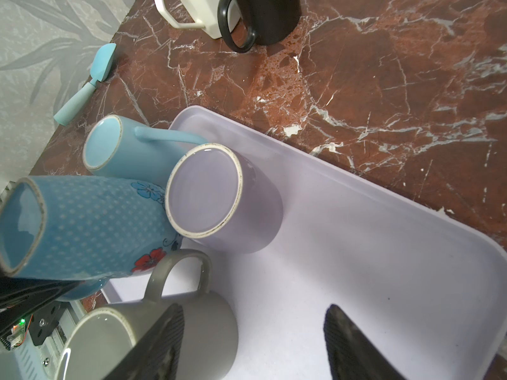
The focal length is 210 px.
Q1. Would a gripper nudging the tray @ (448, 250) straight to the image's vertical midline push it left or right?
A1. Left

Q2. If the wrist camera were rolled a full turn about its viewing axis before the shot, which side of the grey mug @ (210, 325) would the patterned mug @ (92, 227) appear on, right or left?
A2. Left

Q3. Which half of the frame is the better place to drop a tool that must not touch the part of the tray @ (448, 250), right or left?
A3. Left

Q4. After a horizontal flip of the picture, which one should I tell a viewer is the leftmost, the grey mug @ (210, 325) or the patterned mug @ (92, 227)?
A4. The grey mug

